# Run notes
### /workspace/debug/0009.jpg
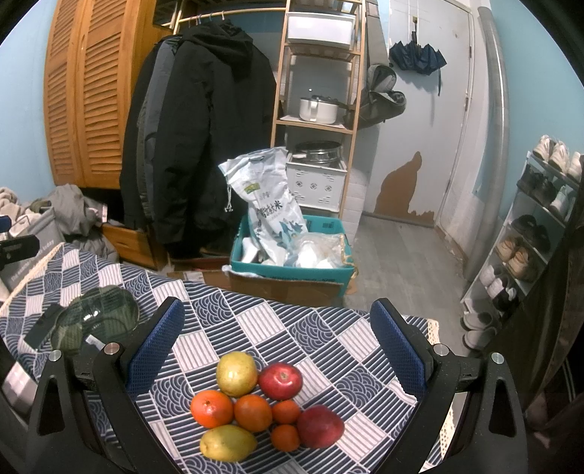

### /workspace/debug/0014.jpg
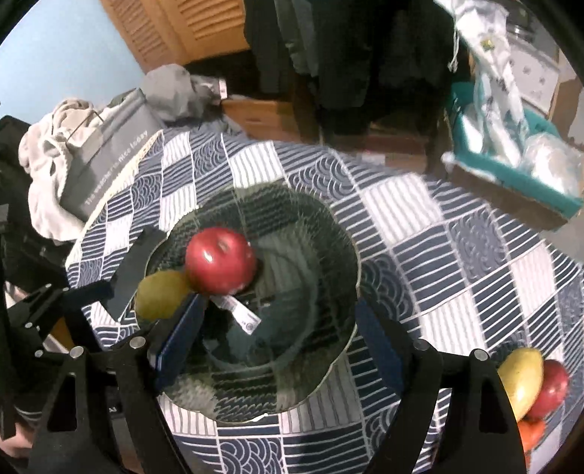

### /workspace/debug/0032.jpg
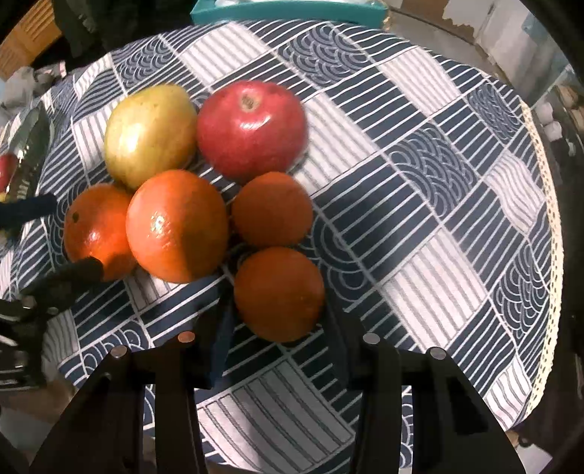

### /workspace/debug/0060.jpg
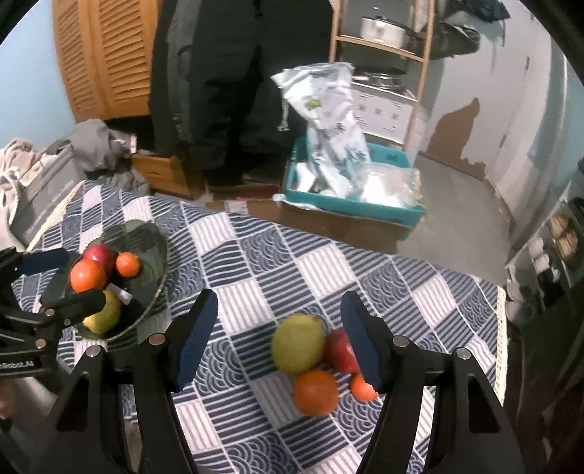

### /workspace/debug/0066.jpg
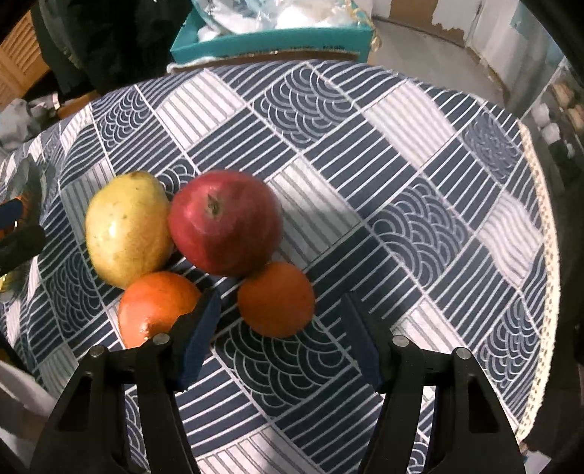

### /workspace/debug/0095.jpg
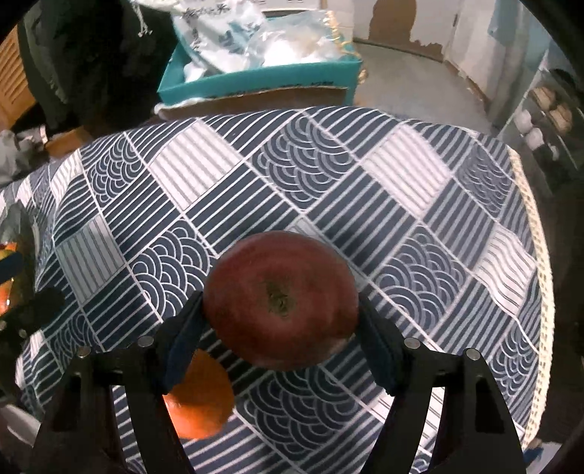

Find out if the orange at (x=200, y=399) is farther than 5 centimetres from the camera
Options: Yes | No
Yes
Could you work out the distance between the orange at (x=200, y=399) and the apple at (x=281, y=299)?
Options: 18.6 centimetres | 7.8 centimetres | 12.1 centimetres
7.8 centimetres
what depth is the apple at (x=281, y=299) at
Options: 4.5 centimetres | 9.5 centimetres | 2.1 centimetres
9.5 centimetres
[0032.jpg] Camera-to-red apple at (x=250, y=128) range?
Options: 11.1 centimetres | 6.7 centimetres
11.1 centimetres
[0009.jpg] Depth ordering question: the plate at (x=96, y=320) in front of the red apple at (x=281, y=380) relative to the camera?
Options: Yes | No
No
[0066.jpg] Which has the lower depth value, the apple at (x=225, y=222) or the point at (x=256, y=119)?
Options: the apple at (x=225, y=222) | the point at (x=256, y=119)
the apple at (x=225, y=222)
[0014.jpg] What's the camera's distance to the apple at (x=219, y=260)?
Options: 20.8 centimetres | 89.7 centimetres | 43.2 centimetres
20.8 centimetres
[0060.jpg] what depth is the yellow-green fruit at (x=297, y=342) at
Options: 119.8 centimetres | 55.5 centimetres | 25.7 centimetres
25.7 centimetres
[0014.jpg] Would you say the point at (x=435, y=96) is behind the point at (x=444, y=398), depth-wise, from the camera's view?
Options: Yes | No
Yes
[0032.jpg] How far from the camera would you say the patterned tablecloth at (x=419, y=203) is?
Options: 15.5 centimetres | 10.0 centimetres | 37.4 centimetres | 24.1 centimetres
15.5 centimetres
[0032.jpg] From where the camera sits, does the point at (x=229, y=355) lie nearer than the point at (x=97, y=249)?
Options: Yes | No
No
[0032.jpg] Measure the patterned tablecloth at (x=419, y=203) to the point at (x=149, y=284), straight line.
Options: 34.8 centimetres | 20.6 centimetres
20.6 centimetres
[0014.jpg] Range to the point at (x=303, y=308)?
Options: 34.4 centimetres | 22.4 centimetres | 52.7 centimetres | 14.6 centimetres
22.4 centimetres
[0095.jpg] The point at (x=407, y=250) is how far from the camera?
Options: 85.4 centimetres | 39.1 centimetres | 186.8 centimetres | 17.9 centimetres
17.9 centimetres
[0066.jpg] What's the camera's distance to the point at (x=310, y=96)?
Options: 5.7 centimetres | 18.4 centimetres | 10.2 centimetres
18.4 centimetres
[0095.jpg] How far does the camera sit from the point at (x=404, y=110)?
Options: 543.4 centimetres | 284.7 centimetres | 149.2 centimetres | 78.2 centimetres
78.2 centimetres
